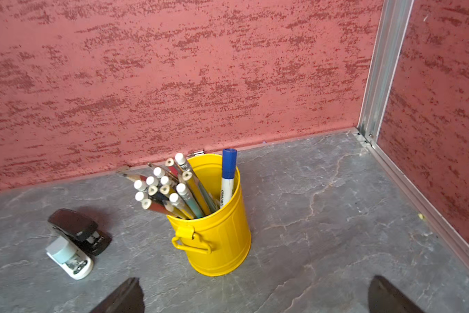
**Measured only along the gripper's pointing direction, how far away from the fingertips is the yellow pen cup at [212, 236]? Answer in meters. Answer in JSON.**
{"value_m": 0.123}

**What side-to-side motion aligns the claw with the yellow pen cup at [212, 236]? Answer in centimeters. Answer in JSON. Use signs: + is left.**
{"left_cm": 4.3}

